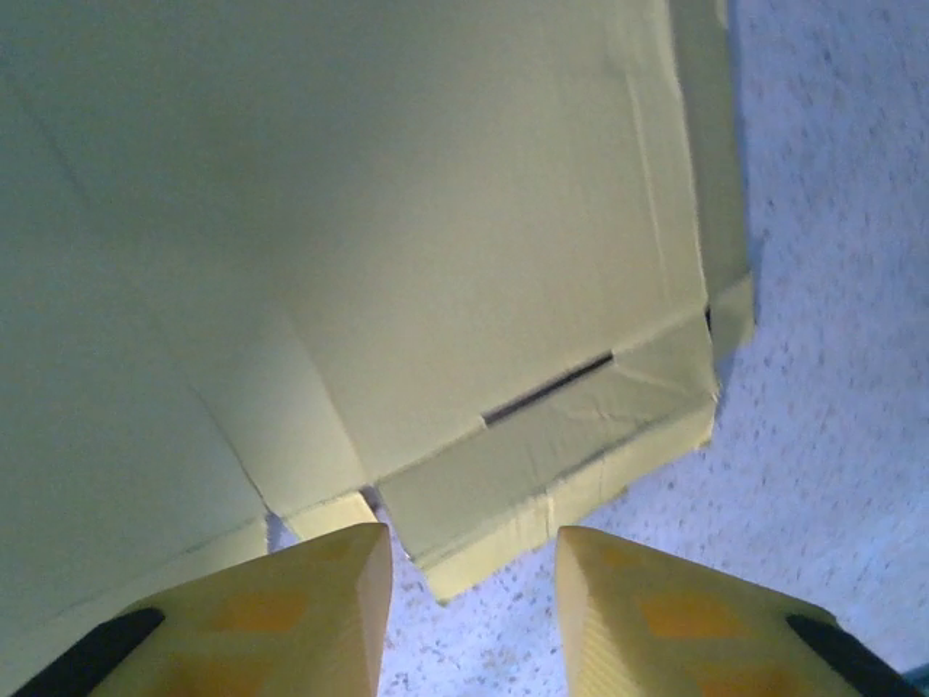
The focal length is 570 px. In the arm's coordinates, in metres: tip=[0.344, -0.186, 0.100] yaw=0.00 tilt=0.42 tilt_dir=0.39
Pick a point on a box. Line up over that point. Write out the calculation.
Box: pixel (427, 240)
Going straight down, the gripper lands at: (361, 376)
Error right in the image ≈ 0.022 m
Error up in the image ≈ 0.040 m
Image right, in the arm's axes = (cos(yaw), sin(yaw)) = (cos(0.00), sin(0.00)) = (1.000, 0.000)
Image up, in the arm's axes = (-sin(yaw), cos(yaw)) = (0.000, 1.000)
Move = error right × image right + error up × image up = 0.022 × (1.000, 0.000) + 0.040 × (0.000, 1.000) = (0.022, 0.040) m
Target = tip + move = (0.344, -0.186) + (0.022, 0.040) = (0.366, -0.146) m
Distance to move = √(0.022² + 0.040²) = 0.046 m
Already lined up (within 0.02 m)? 0.046 ≥ 0.02, so no
